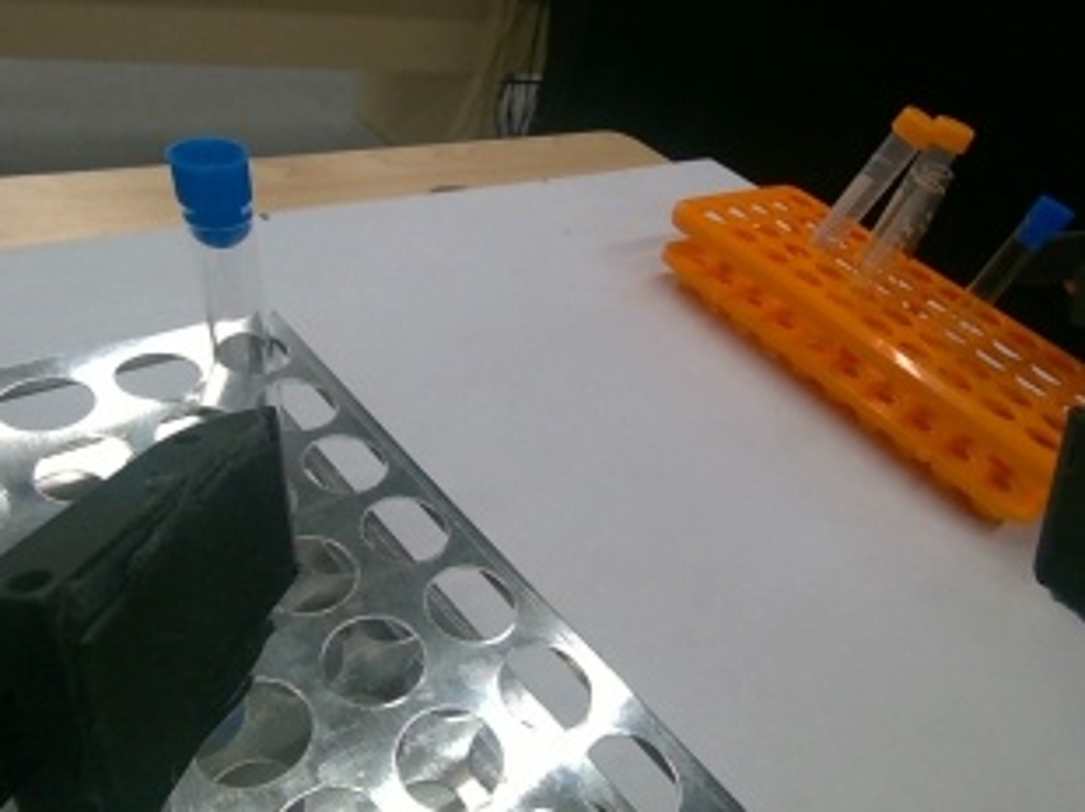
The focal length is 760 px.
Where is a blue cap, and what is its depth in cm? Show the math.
Location: (204, 159)
Edges: (201, 138), (232, 242)
Size in pixels = √((232 - 201)² + (242 - 138)²) = 109 px
Actual size ≈ 2.3 cm
Depth = focal length × actual size / size in pixels = 760 × 2.3 / 109 = 16.0 cm
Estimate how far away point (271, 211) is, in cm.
43.1
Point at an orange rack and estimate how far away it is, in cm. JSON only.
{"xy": [953, 379], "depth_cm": 35.8}
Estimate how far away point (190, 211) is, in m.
0.162
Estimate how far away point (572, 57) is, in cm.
138.6
